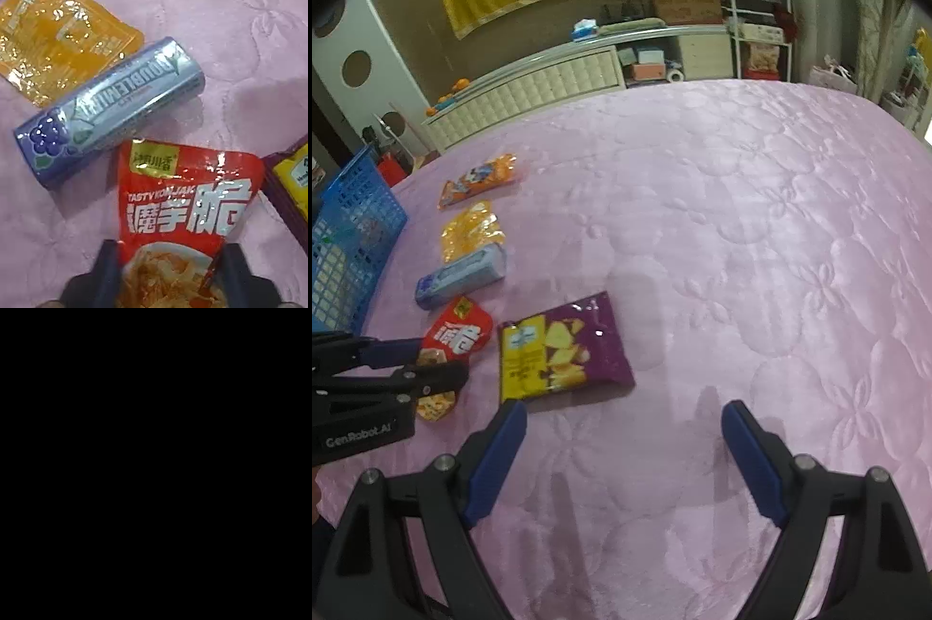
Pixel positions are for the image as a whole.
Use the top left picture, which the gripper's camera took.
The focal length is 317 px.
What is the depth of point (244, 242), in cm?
12.1
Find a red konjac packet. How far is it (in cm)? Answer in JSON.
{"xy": [185, 204], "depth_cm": 11.1}
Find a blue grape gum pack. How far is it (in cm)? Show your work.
Location: (114, 109)
Edge pixels: (89, 79), (128, 138)
Size in pixels = sqrt((128 - 89)^2 + (138 - 79)^2) = 71 px
Physical size ≈ 2.8 cm
Depth = focal length * physical size / size in pixels = 317 * 2.8 / 71 = 12.5 cm
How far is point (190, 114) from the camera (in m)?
0.133
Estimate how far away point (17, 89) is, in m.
0.133
